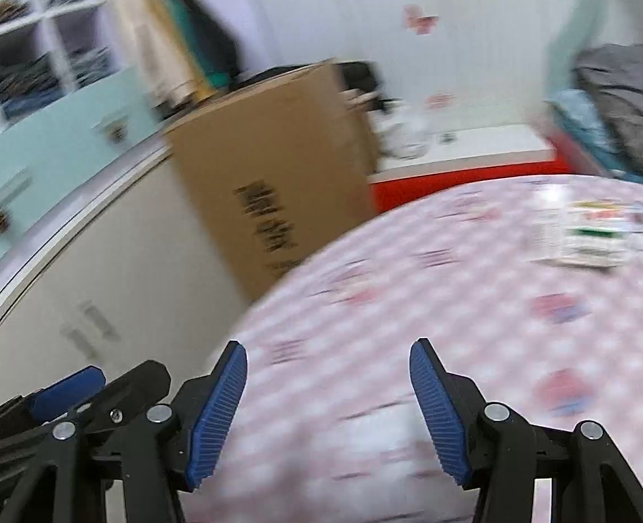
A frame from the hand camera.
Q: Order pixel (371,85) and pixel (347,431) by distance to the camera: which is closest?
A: pixel (347,431)
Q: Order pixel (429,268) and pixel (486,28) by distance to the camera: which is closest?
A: pixel (429,268)
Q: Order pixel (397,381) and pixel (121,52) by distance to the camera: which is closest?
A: pixel (397,381)
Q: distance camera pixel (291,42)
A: 119.5 cm
